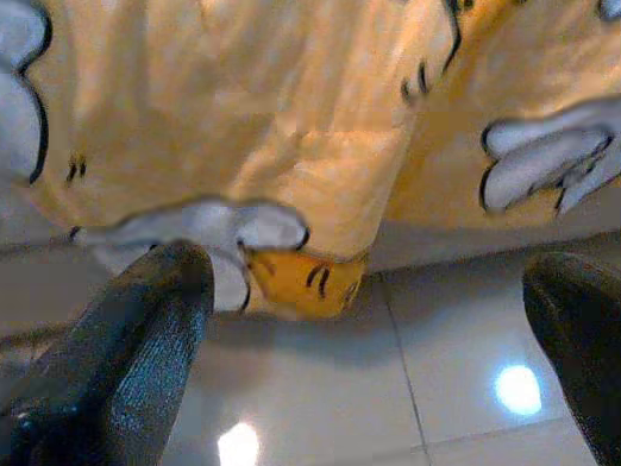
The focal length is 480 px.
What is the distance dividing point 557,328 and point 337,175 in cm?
29.6

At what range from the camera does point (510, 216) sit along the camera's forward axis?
509 mm

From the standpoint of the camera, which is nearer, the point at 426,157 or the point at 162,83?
the point at 162,83

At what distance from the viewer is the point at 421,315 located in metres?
0.78

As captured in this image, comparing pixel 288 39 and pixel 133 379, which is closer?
pixel 133 379

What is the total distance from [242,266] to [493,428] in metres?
0.46

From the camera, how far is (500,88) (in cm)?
39.0

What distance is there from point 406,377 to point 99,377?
2.385 feet

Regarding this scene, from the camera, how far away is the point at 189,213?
0.45 m

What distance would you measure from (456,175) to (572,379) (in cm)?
39.3

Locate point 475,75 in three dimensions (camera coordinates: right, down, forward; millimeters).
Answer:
(130, -124, 370)

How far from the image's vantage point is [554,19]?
348 millimetres

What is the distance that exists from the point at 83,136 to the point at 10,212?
161 millimetres

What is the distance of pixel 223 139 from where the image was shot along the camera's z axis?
388 millimetres

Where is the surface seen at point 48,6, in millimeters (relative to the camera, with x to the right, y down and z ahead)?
(-168, -146, 314)

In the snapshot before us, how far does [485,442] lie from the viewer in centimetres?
68.0

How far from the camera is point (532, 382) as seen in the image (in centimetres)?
71.5

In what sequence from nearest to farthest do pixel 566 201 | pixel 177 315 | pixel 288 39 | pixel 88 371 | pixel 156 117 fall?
1. pixel 88 371
2. pixel 177 315
3. pixel 288 39
4. pixel 156 117
5. pixel 566 201

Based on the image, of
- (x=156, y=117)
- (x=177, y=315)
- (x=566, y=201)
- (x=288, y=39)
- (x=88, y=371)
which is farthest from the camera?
(x=566, y=201)

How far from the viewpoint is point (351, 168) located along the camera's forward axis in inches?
14.65

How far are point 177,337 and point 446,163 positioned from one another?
0.40 m

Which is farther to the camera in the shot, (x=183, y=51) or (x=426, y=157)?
(x=426, y=157)

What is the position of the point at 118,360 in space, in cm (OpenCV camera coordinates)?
(-2.5, 1.7, 6.5)
